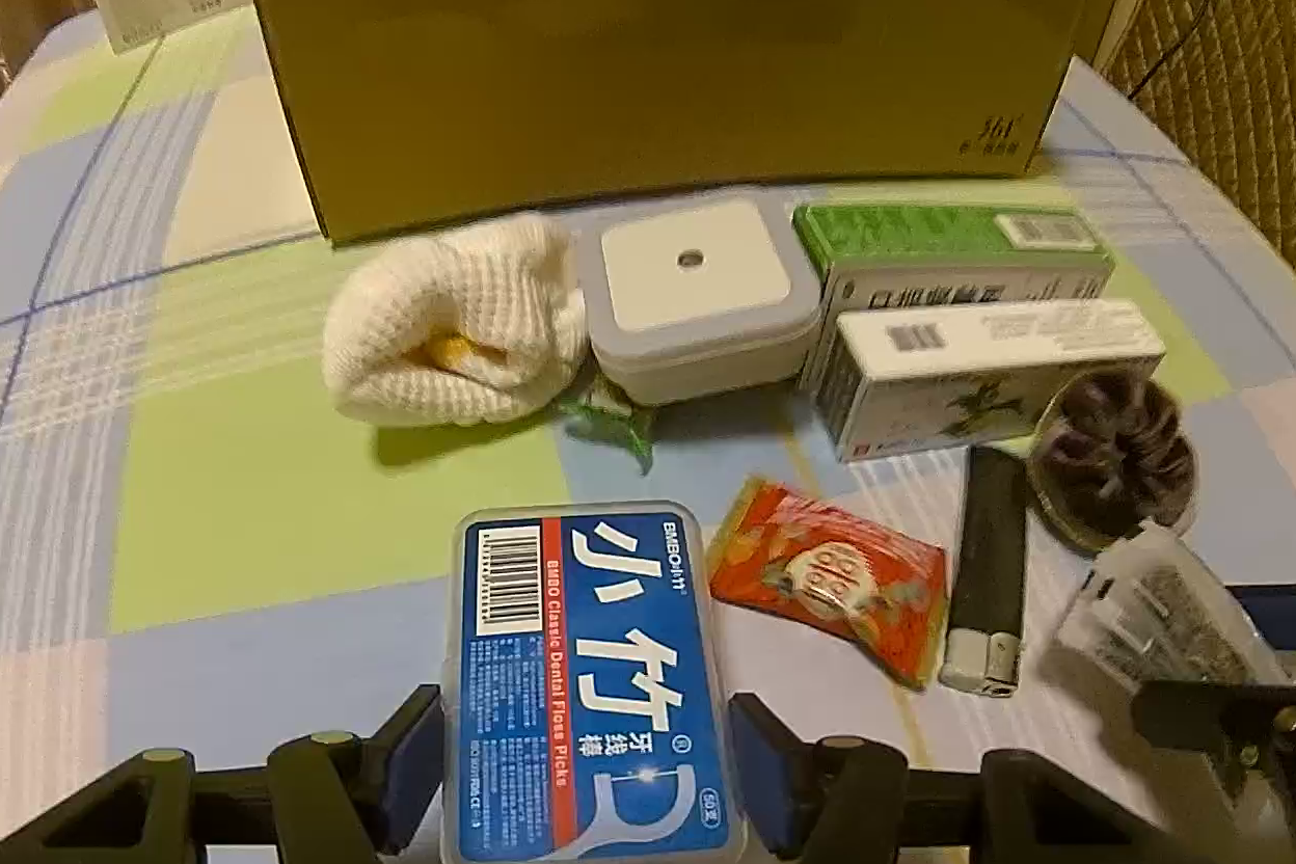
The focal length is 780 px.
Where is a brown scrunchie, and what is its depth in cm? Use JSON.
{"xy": [1115, 464], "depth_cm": 19.7}
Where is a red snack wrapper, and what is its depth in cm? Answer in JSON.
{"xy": [786, 554], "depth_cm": 20.2}
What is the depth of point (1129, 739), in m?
0.180
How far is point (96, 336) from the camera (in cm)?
26.6
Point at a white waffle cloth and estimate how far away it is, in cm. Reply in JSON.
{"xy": [468, 324], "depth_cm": 20.9}
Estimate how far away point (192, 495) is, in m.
0.226
